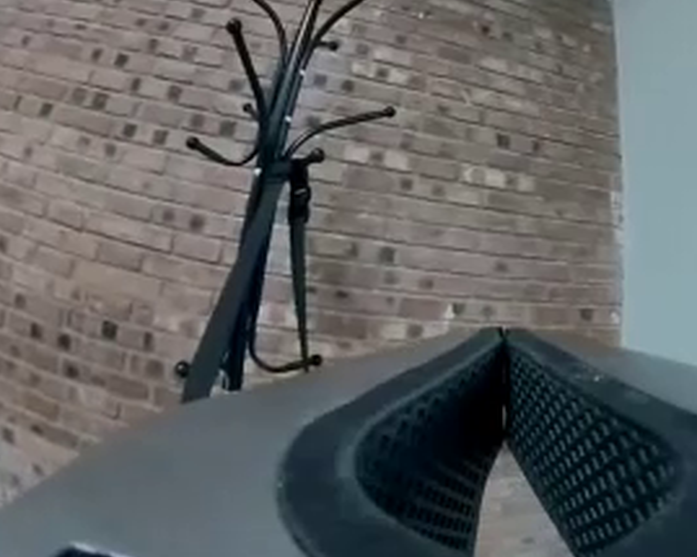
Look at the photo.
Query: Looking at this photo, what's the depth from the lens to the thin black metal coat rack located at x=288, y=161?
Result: 24.6 in
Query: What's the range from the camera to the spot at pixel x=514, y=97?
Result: 38.5 in
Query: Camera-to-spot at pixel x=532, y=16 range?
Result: 38.2 in
